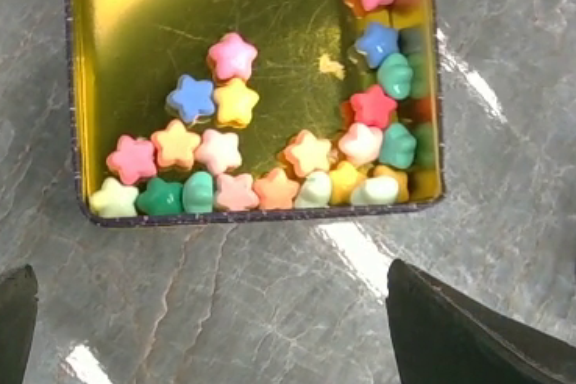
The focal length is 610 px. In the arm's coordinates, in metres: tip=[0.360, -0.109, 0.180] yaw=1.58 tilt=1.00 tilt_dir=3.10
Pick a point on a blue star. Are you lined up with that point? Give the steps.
Blue star: pixel (188, 100)
Where the gripper would land, going straight down: (186, 280)
Offset right in the picture ≈ 0.000 m
Offset up in the picture ≈ 0.089 m
Picture right, in the arm's axes = (cos(yaw), sin(yaw)) = (cos(1.58), sin(1.58)) = (-0.009, 1.000)
Picture up, in the arm's axes = (-sin(yaw), cos(yaw)) = (-1.000, -0.009)
Move = offset right × picture right + offset up × picture up = 0.000 × (-0.009, 1.000) + 0.089 × (-1.000, -0.009) = (-0.089, -0.001) m
Target = tip + move = (0.360, -0.109) + (-0.089, -0.001) = (0.271, -0.110) m
Distance to move = √((-0.089)² + (-0.001)²) = 0.089 m
Lined up (within 0.02 m)? 0.089 ≥ 0.02, so no
